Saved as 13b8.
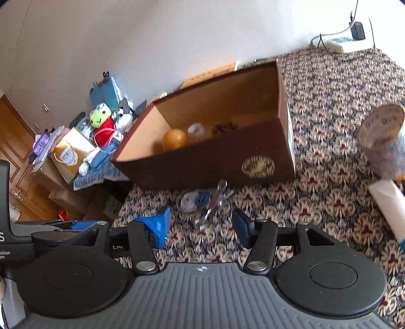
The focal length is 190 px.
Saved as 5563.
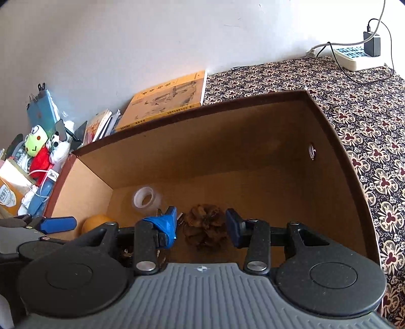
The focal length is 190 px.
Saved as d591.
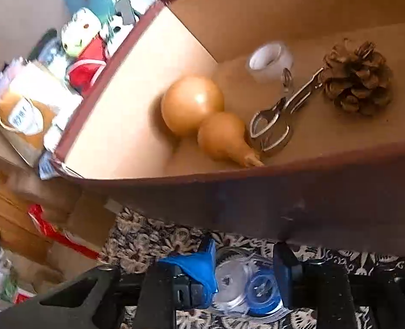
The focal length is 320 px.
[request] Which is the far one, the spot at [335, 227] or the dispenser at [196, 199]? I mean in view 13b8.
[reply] the dispenser at [196, 199]
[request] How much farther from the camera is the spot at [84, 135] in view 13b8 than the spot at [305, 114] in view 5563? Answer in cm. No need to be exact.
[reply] 64 cm
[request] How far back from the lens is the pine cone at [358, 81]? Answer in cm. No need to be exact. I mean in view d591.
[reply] 17 cm
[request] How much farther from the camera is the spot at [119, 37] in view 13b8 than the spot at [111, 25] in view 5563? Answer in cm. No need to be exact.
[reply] 27 cm
